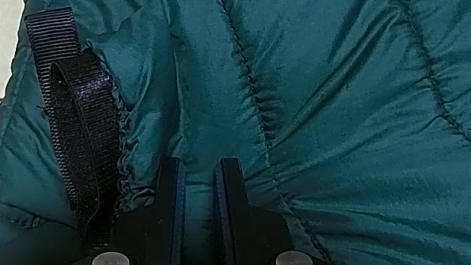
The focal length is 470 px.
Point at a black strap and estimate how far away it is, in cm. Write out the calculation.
Location: (86, 115)
Edge pixels: (50, 130), (119, 116)
Size in the image = √((119 - 50)² + (130 - 116)²) = 70 px
Physical size ≈ 1.8 cm
Depth = focal length × physical size / size in the image = 470 × 1.8 / 70 = 12.1 cm
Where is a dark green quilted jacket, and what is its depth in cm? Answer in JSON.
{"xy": [428, 24], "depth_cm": 12.2}
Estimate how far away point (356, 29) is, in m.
0.124
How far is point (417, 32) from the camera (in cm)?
12.2
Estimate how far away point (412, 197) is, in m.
0.107
